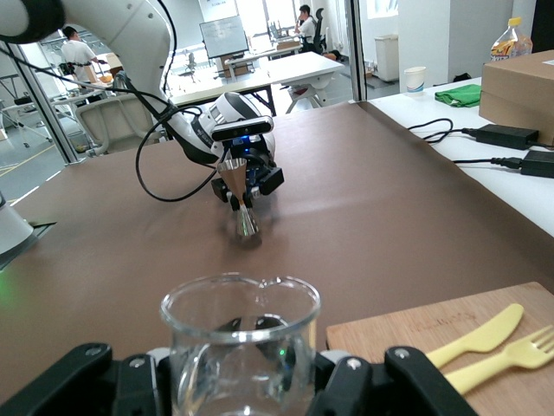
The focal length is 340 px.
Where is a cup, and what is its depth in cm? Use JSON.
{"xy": [243, 347], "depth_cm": 11.6}
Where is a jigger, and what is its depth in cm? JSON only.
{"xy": [231, 169], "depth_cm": 50.3}
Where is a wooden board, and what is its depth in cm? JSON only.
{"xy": [518, 392], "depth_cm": 27.1}
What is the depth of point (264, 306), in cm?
17.8
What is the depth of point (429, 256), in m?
0.458
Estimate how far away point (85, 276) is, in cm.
58.4
